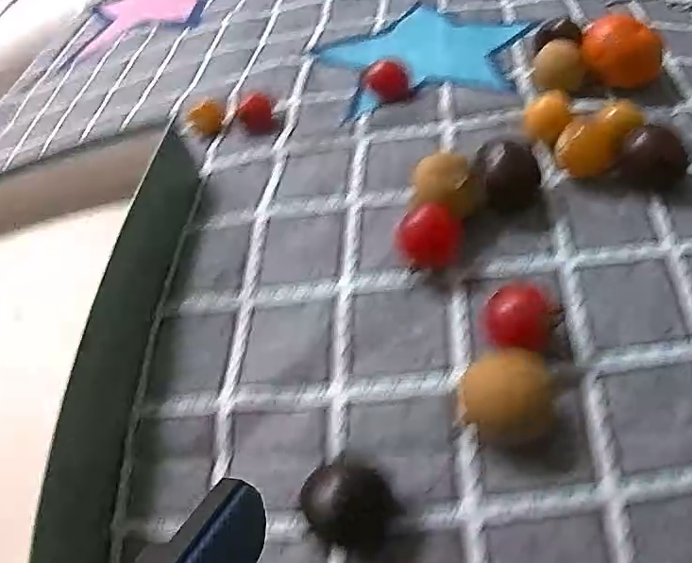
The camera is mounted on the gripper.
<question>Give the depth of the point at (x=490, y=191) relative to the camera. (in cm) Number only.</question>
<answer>20.6</answer>
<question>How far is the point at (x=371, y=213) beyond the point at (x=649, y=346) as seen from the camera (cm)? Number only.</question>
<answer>6.7</answer>
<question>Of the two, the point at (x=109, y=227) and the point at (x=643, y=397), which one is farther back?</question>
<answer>point at (x=109, y=227)</answer>
